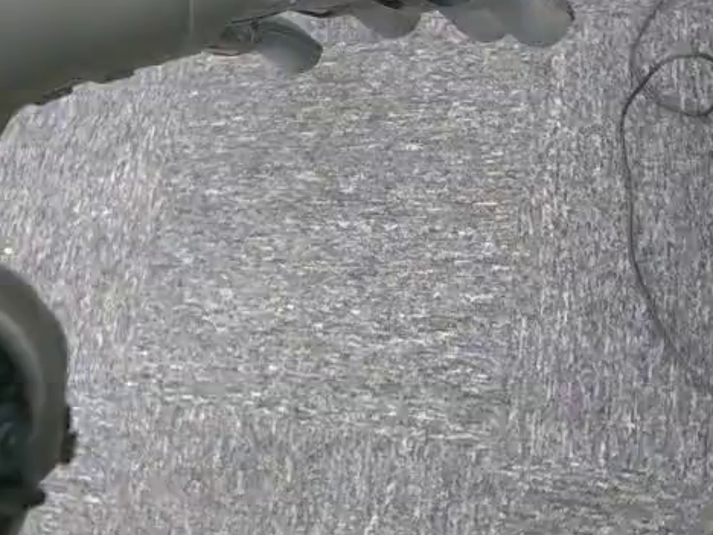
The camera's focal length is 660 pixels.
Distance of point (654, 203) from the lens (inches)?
24.6
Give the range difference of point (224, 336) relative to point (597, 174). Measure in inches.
5.5
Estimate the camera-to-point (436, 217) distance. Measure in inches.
28.3
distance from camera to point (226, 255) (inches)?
32.3
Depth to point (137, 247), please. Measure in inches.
34.6
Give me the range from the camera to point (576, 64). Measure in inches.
27.2
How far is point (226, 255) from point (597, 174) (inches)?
17.7
